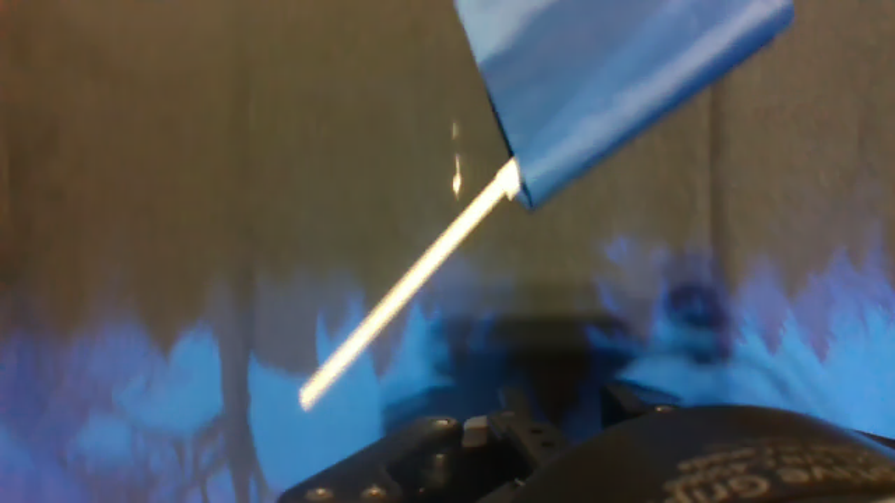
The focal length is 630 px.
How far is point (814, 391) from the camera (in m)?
0.31
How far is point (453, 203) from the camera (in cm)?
31.1
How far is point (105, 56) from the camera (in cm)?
31.1
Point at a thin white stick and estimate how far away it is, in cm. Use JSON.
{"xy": [505, 186], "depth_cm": 31.1}
